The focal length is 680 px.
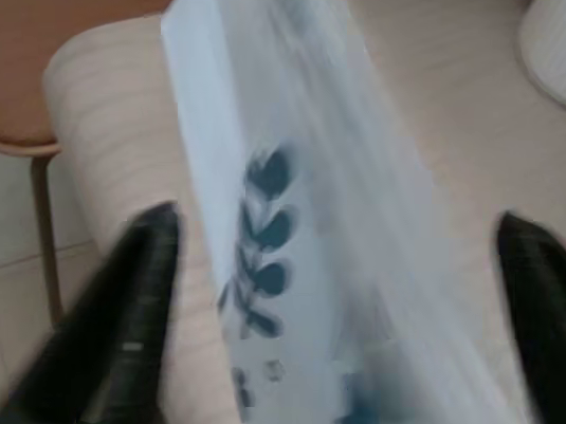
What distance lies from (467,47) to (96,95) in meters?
0.22

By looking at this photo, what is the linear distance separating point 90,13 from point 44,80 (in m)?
0.43

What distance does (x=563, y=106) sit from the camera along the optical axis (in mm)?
404

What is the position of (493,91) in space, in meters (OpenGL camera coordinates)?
(0.124, 0.071, -0.403)

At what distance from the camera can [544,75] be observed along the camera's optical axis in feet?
1.28

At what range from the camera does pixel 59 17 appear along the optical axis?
0.77 metres

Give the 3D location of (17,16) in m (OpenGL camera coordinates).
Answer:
(-0.296, 0.218, -0.768)

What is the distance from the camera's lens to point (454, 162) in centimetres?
36.8

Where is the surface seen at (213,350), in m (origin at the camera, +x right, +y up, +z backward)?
(-0.030, -0.059, -0.289)

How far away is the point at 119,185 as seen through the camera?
0.34 m

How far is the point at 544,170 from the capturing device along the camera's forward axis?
37.2cm

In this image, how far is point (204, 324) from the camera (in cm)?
29.4

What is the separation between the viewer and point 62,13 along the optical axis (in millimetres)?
777

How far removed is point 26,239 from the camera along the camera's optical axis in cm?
114.2
